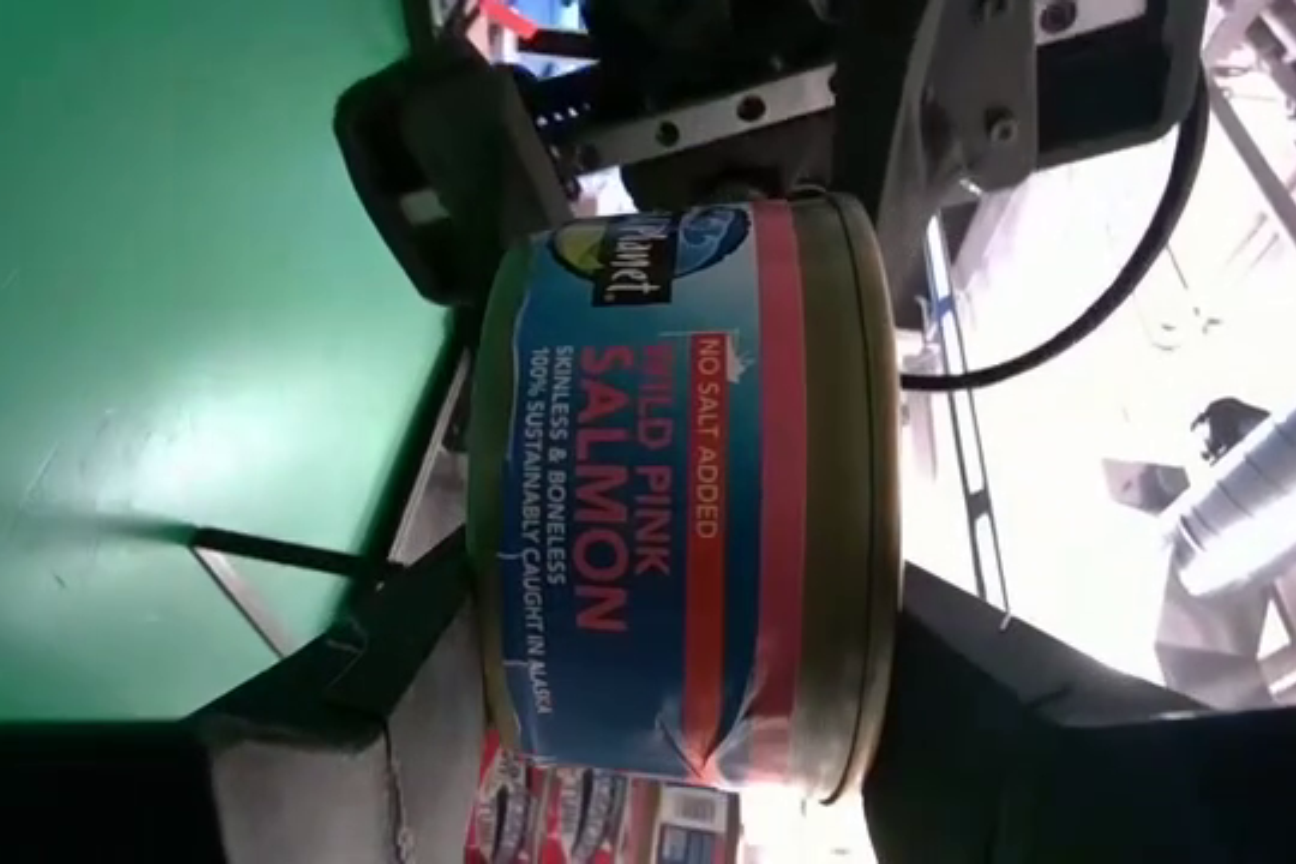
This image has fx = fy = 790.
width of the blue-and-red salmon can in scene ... 4.4 cm
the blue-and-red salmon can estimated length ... 6.7 cm
